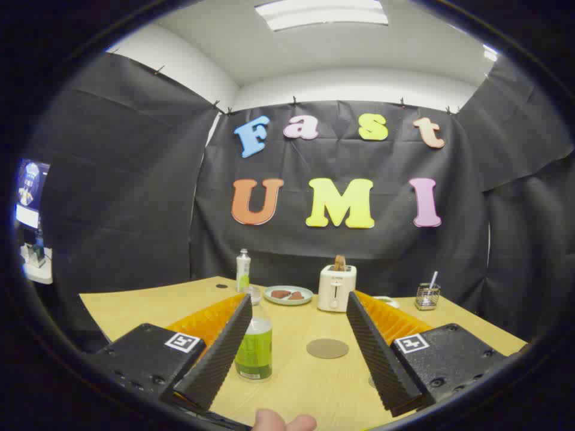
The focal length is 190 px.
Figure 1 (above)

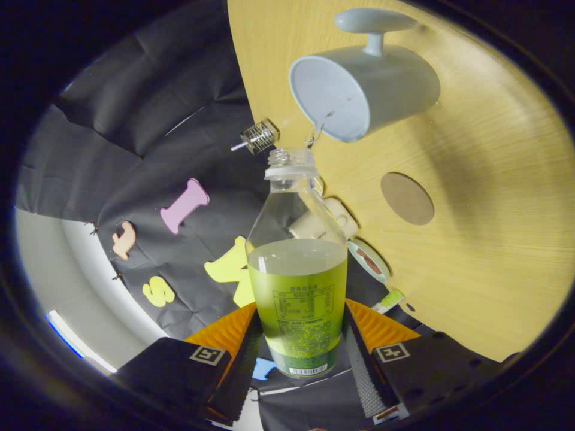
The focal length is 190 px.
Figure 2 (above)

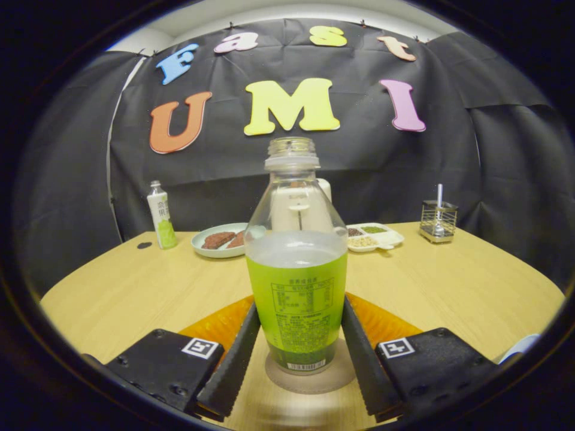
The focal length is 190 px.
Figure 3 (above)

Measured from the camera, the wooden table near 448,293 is 7.0 in away.
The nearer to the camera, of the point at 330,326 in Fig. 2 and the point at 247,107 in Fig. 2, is the point at 330,326 in Fig. 2.
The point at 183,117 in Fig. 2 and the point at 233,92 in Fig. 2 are 11.8 in apart.
